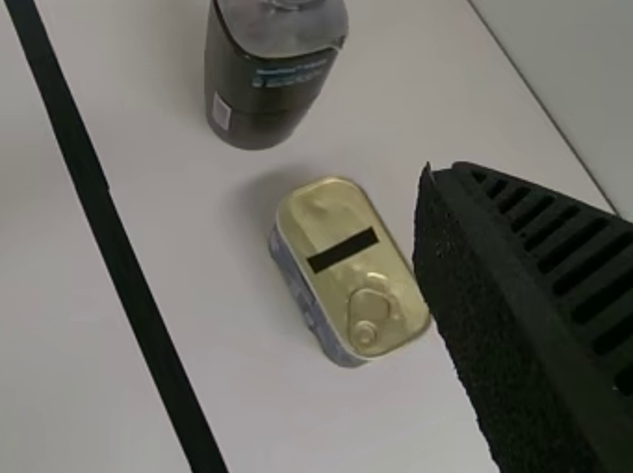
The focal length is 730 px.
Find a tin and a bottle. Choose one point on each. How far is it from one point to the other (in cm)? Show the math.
Tin: at (351, 275), depth ≈ 39.8 cm
Bottle: at (271, 54), depth ≈ 36.9 cm
Gap in the image plane ≈ 12.5 cm
Depth gap = 39.8 - 36.9 = 2.9 cm
Straight-line distance = sqrt(gap in the image plane^2 + depth gap^2) = sqrt(12.5^2 + 2.9^2) = 12.8 cm
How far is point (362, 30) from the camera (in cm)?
52.9
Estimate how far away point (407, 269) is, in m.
0.401
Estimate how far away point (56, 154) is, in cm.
46.1
